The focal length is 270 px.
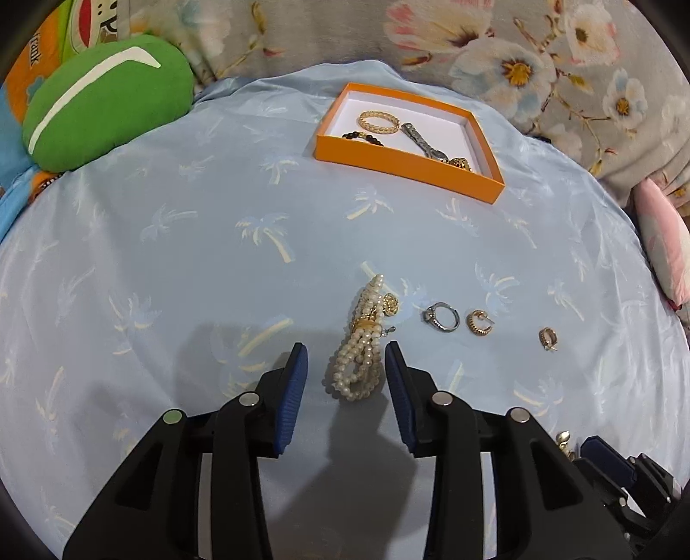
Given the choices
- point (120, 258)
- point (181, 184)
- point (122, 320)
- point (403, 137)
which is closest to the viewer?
point (122, 320)

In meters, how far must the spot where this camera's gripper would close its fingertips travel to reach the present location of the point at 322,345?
0.012

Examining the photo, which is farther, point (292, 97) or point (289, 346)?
point (292, 97)

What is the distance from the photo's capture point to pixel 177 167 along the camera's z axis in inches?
8.59

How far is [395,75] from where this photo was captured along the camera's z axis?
0.340m

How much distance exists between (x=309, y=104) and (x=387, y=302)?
337 mm

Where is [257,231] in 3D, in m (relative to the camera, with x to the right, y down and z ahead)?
(-0.062, -0.034, 0.178)

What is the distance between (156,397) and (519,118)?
0.682m

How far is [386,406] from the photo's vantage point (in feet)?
0.385

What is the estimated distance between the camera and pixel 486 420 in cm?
6.8

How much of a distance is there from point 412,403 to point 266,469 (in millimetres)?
73

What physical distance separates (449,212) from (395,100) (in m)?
0.254

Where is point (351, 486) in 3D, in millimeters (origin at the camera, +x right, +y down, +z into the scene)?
(3, 91, 90)

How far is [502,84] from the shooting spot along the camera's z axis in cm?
33.2

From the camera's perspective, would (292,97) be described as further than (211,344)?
Yes

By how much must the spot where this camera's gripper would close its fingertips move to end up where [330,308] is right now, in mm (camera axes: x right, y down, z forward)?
(-8, -19, 18)

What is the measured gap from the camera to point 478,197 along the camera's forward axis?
25.5 cm

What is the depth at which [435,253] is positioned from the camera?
19.0cm

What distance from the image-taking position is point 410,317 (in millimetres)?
152

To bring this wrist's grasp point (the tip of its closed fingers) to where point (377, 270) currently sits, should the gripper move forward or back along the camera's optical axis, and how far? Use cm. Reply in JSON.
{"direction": "forward", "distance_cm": 4.1}

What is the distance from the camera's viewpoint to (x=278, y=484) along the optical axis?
87 mm

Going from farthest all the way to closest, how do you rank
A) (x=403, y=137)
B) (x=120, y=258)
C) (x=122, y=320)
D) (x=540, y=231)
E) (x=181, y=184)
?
(x=403, y=137) → (x=540, y=231) → (x=181, y=184) → (x=120, y=258) → (x=122, y=320)

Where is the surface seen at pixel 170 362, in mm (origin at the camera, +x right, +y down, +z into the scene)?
(-91, 43, 111)

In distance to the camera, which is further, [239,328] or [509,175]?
[509,175]

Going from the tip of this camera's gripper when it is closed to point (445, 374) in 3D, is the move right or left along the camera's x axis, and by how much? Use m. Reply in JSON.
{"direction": "right", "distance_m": 0.055}

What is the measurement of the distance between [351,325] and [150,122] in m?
0.440

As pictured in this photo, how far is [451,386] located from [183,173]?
0.287 metres
